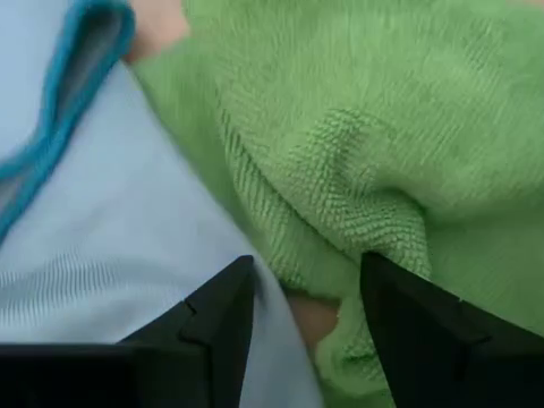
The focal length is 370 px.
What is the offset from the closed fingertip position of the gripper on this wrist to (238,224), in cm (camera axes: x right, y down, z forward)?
(-2.1, -1.2, 1.2)

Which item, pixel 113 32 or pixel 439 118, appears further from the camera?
pixel 113 32

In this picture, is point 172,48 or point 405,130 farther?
point 172,48

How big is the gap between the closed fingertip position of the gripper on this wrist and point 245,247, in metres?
0.020

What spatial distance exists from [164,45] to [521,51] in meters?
0.125

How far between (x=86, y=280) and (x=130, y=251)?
0.017m

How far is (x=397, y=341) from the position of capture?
0.269ft

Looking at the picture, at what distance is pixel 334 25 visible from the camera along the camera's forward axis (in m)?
0.116

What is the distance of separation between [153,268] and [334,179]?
6.4 centimetres

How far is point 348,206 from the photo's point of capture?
0.103 meters

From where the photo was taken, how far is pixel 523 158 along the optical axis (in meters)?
0.104

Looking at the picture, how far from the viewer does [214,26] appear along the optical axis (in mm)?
120

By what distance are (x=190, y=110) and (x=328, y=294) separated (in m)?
0.079

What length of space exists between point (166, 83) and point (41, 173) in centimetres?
5.5

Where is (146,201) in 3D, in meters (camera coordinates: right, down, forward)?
(-0.043, -0.001, 0.124)

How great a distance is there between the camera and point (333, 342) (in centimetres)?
10.7

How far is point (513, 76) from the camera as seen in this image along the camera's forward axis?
11.2 centimetres

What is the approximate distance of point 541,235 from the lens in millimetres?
113

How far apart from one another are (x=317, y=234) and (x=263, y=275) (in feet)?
0.068

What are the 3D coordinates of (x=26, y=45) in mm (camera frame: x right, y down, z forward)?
(-94, -60, 139)

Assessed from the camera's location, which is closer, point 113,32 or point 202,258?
point 202,258

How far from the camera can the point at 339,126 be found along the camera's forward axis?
101 mm

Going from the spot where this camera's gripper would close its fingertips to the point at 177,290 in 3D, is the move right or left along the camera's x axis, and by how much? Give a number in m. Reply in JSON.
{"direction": "left", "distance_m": 0.040}

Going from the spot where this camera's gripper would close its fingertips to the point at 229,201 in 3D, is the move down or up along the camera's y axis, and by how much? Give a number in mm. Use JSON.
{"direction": "up", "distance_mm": 20}

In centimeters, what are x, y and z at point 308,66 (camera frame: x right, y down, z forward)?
(1.1, -4.3, 11.4)
